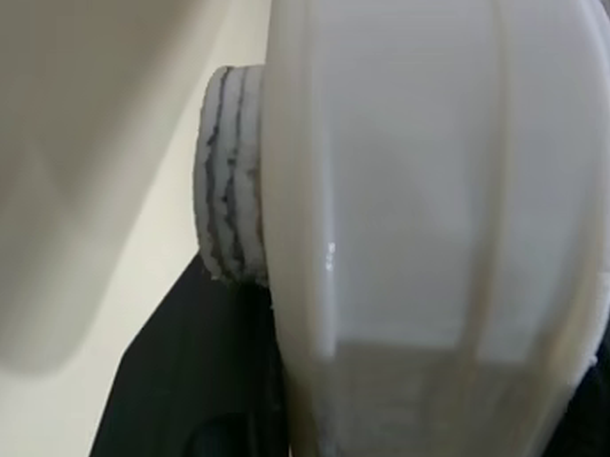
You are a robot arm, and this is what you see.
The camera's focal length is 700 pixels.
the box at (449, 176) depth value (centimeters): 5.4
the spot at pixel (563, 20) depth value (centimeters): 5.7
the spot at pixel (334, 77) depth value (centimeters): 5.6
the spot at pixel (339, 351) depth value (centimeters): 5.8
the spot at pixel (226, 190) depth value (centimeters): 6.3
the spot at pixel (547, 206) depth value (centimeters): 5.4
